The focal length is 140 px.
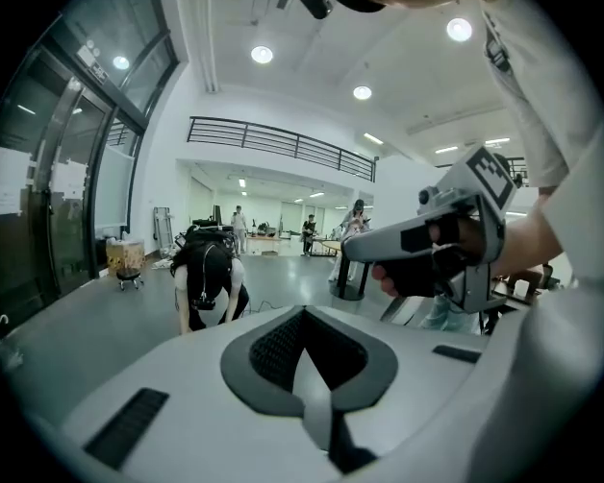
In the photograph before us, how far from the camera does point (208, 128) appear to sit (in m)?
2.797

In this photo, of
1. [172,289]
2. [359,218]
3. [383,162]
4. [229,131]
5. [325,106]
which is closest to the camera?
[172,289]

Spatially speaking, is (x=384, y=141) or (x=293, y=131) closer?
(x=293, y=131)

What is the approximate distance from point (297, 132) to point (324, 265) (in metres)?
3.972

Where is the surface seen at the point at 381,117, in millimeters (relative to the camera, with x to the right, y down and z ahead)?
(2887, -4509, 3869)

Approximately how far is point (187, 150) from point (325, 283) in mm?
4438

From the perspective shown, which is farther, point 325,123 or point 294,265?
point 325,123

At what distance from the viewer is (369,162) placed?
4.892 metres

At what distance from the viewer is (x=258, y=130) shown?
328.9 centimetres

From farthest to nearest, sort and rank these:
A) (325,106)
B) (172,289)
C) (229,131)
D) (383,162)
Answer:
(383,162), (325,106), (229,131), (172,289)

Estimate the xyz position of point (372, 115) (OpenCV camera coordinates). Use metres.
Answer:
(2.515, -4.481, 3.838)

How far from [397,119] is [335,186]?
3.796 m

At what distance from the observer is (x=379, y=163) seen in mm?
4683

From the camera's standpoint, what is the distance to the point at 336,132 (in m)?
4.179

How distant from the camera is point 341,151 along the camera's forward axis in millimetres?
4324

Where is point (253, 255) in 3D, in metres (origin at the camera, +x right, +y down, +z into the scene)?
(-1.322, 0.396, 3.834)

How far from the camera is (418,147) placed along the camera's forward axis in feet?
15.767

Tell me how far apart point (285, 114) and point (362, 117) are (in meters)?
2.734

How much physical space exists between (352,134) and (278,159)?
10.308 ft

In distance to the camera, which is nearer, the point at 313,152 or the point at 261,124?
the point at 261,124

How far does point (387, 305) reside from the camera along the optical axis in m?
1.837

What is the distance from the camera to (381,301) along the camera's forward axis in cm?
198.1

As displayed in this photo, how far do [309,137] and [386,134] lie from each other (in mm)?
3473
